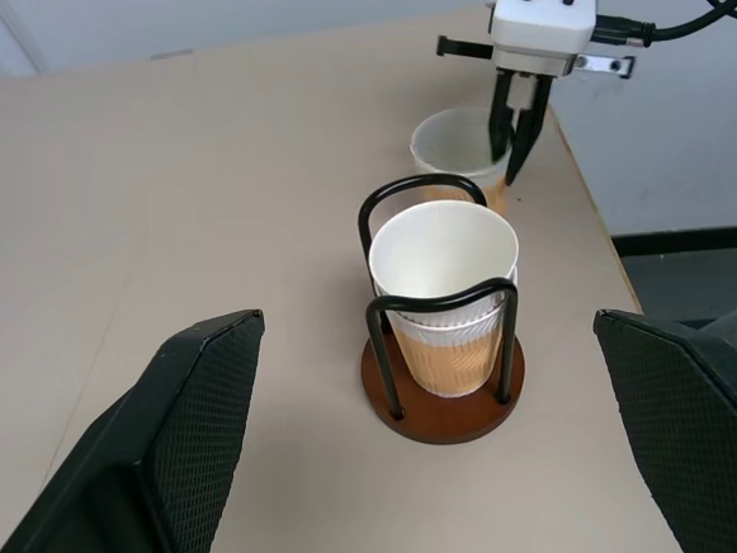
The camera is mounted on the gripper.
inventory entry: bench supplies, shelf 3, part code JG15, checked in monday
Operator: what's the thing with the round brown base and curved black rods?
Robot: a cup holder
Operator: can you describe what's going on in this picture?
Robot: a stack of paper cups sits in a round wooden holder with black rods on a beige tabletop. behind it, a white gripper with black fingers is at another cup. two big dark jaws poke in from the left and right sides.
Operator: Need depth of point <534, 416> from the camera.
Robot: 11.3 inches.
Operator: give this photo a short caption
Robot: paper cups and two grippers at a table
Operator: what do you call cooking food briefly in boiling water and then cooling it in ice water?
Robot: blanching
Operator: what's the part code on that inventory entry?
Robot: the part code is JG15.
